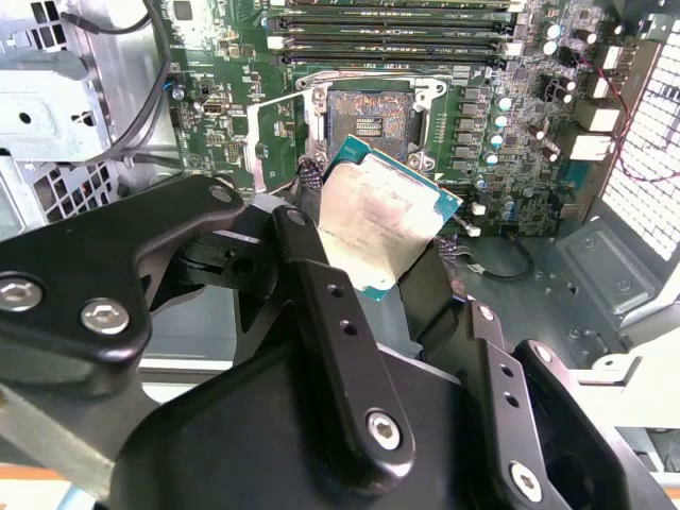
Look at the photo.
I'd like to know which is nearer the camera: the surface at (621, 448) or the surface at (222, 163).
The surface at (621, 448)
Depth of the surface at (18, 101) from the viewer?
218 millimetres
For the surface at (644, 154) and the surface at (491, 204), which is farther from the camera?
The surface at (491, 204)
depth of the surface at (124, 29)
276 millimetres
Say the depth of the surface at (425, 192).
136 millimetres
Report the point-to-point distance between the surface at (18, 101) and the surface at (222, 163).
132 millimetres
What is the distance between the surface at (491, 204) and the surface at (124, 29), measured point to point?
292 millimetres
